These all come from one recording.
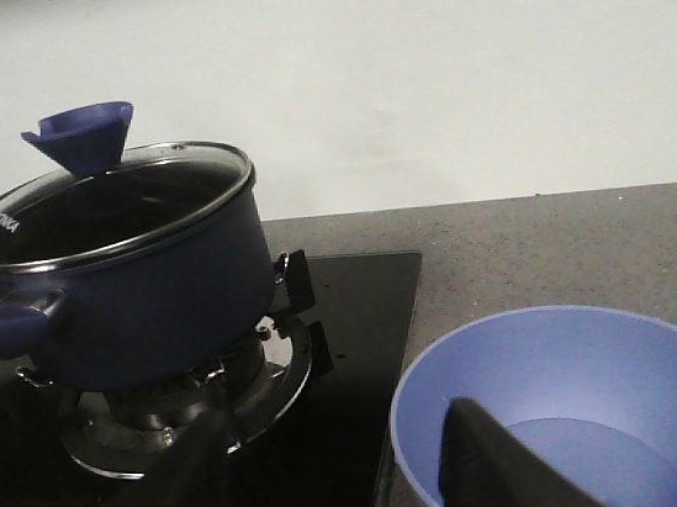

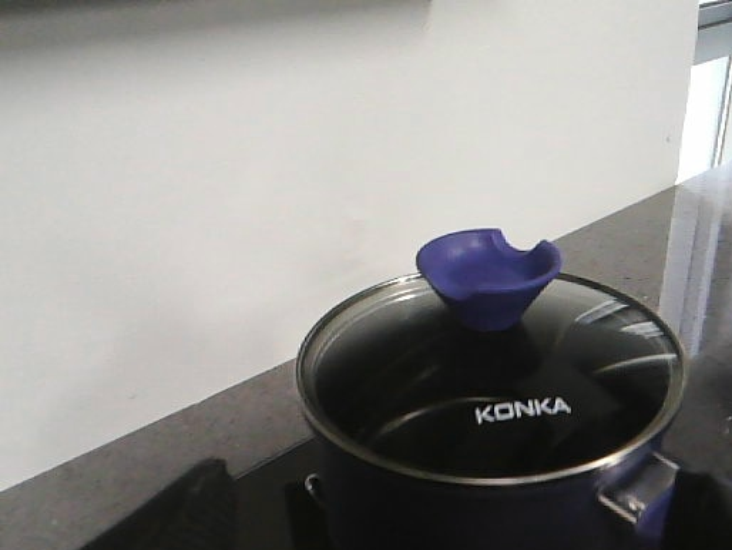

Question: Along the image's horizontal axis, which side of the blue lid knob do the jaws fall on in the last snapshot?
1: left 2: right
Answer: 1

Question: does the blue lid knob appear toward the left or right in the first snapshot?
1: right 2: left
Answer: 2

